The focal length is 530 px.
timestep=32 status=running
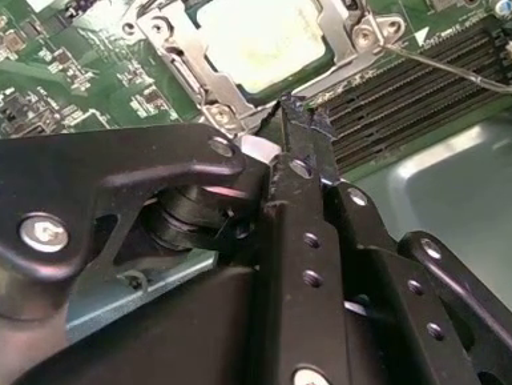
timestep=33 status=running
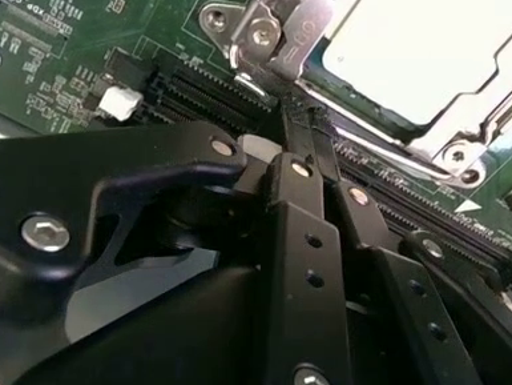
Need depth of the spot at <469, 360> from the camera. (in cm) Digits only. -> 8.2
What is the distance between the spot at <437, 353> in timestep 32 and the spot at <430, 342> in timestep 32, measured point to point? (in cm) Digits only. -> 0.2
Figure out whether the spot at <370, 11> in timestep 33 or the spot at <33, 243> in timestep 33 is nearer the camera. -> spot at <33, 243> in timestep 33
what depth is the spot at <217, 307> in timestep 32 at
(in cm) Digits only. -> 7.8
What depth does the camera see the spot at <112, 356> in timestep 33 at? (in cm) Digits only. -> 6.4
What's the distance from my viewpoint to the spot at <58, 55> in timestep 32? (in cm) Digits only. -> 22.0
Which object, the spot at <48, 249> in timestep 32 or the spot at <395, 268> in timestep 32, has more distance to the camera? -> spot at <395, 268> in timestep 32
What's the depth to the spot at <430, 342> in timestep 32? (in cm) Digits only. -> 8.0
